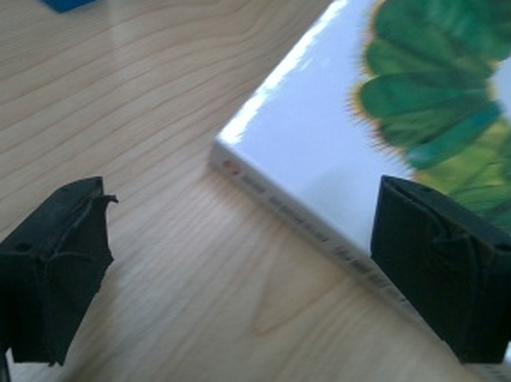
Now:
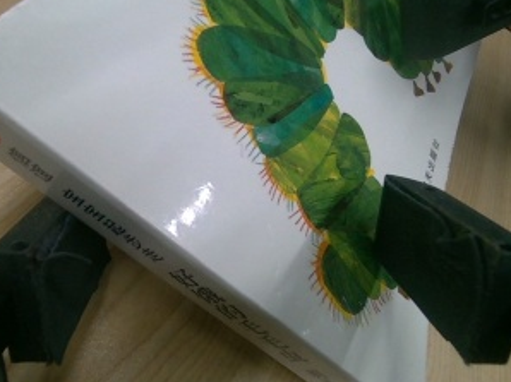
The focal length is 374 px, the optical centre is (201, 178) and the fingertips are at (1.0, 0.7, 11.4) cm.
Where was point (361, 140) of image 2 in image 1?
out of view
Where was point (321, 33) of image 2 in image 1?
[494, 53]
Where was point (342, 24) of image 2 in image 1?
out of view
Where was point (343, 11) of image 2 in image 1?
out of view
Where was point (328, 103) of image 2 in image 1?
[495, 118]
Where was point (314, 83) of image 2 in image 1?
[477, 102]
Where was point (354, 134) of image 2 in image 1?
out of view
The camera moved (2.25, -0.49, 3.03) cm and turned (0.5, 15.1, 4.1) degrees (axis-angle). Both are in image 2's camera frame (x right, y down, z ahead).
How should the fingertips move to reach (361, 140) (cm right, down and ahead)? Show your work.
Match in image 1: out of view, so can't triangulate
Depth by eye ≈ 10.0 cm
Right of the camera = (x − centre x) × depth ÷ focal length = (361 − 201) × 10.0 ÷ 374 = 4.3 cm
Down from the camera = (y − centre y) × depth ÷ focal length = (140 − 178) × 10.0 ÷ 374 = -1.0 cm
Offset = (right, down, depth) − fingertips = (4.3, -1.0, 10.0) − (1.0, 0.7, 11.4) = (3.3, -1.7, -1.4) cm
Between the fingers? no
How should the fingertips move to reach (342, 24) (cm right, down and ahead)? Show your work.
Match in image 1: out of view, so can't triangulate
Depth by eye ≈ 10.7 cm
Right of the camera = (x − centre x) × depth ÷ focal length = (342 − 201) × 10.7 ÷ 374 = 4.0 cm
Down from the camera = (y − centre y) × depth ÷ focal length = (24 − 178) × 10.7 ÷ 374 = -4.4 cm
Offset = (right, down, depth) − fingertips = (4.0, -4.4, 10.7) − (1.0, 0.7, 11.4) = (3.0, -5.1, -0.7) cm
Between the fingers? no
